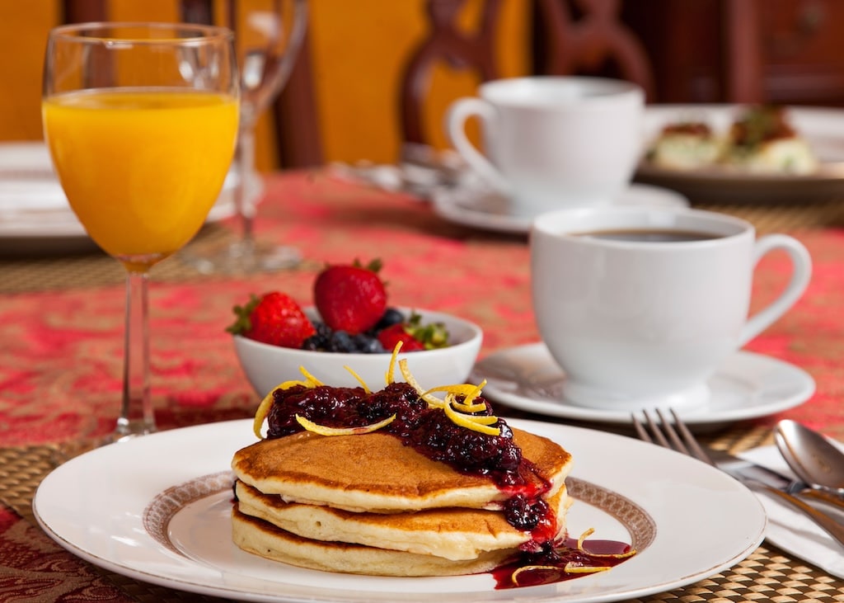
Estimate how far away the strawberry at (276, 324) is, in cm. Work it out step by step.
Edges: (233, 309), (315, 333)
Actual size ≈ 3.3 cm
Apparent size = √((315 - 233)² + (333 - 309)²) = 85 px
Focal length ≈ 2430 px
Depth = focal length · actual size / apparent size = 2430 · 3.3 / 85 = 94.3 cm
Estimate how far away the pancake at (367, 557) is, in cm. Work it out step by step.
Edges: (231, 514), (514, 559)
Actual size ≈ 9.5 cm
Apparent size = √((514 - 231)² + (559 - 514)²) = 287 px
Depth = focal length · actual size / apparent size = 2430 · 9.5 / 287 = 80.4 cm
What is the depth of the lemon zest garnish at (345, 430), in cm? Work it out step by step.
Edges: (296, 420), (394, 420)
Actual size ≈ 3.4 cm
Apparent size = 394 - 296 = 98 px
Depth = focal length · actual size / apparent size = 2430 · 3.4 / 98 = 84.3 cm
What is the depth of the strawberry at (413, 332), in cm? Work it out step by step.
Edges: (377, 337), (447, 331)
Actual size ≈ 2.8 cm
Apparent size = √((447 - 377)² + (337 - 331)²) = 70 px
Depth = focal length · actual size / apparent size = 2430 · 2.8 / 70 = 97.2 cm
